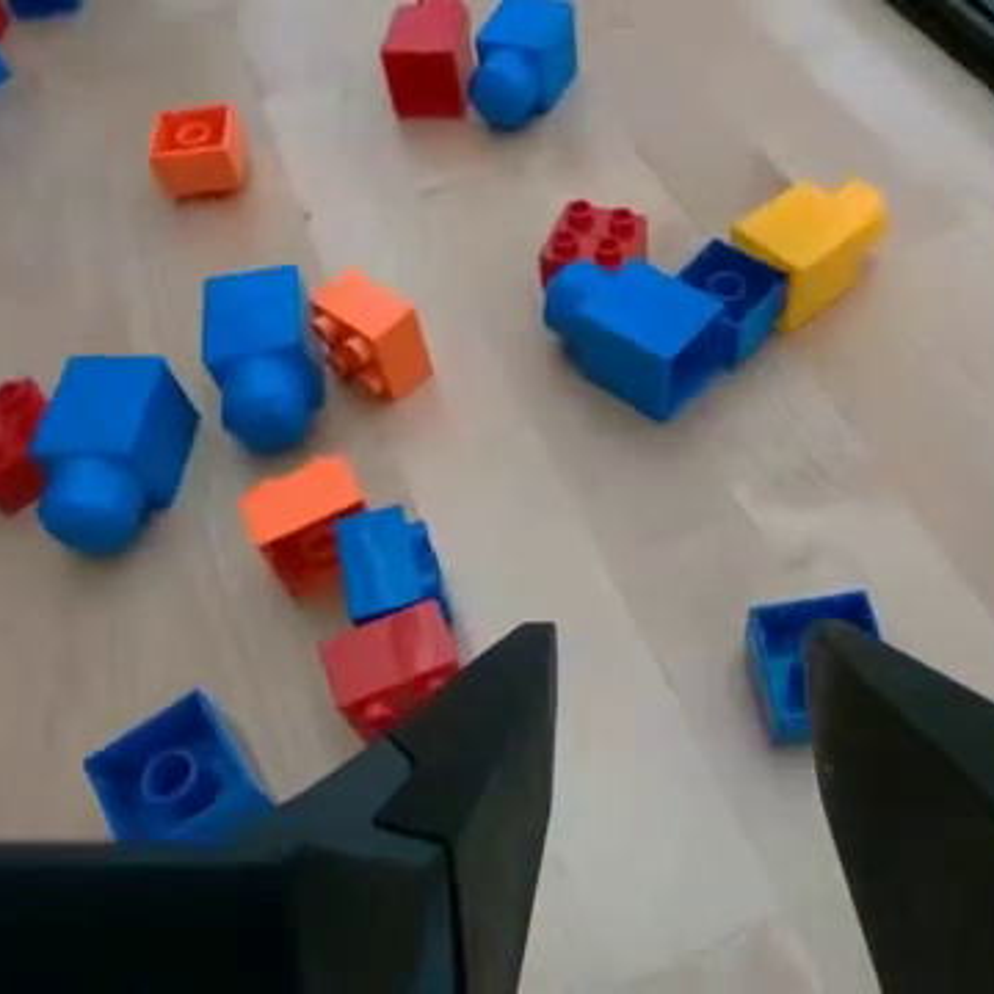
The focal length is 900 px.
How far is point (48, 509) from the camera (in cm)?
26.1
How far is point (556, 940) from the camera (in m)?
0.215
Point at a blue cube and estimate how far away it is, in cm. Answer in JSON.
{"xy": [263, 363], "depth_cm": 28.3}
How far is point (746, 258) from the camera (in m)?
0.309
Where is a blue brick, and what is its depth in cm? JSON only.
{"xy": [178, 785], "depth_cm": 22.5}
